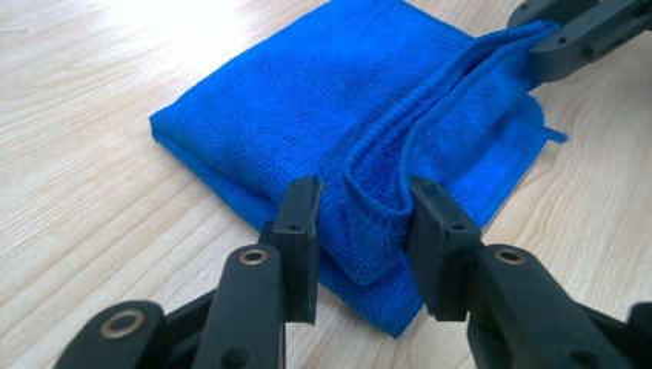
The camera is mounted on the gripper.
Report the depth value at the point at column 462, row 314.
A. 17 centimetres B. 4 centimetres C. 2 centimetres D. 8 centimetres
D.
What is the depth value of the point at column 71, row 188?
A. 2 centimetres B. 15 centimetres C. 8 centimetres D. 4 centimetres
B.
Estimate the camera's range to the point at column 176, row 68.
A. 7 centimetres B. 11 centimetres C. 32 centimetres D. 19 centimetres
D.
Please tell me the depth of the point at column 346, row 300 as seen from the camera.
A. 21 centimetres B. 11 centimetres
B.
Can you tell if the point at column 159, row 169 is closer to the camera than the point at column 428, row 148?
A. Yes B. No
B.
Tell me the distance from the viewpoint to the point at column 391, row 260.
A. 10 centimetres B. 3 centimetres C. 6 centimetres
A.
